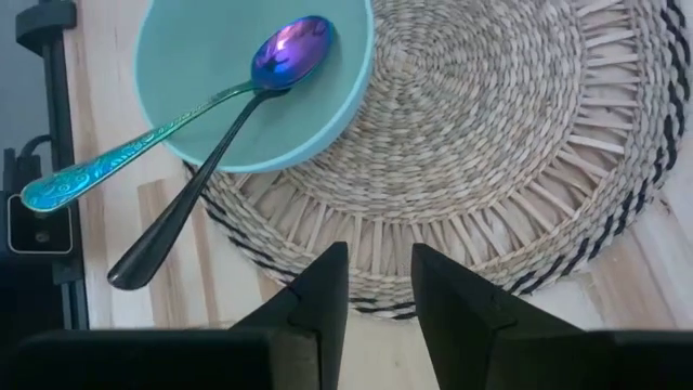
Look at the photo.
Suppose a fan blew on the dark spoon @ (182, 217) from the side that faces the centre of the picture. Which way would it get pushed, right or left?
Left.
Say the dark spoon @ (182, 217) is blown leftward. Does it drift toward the edge or the middle of the image?
The edge.
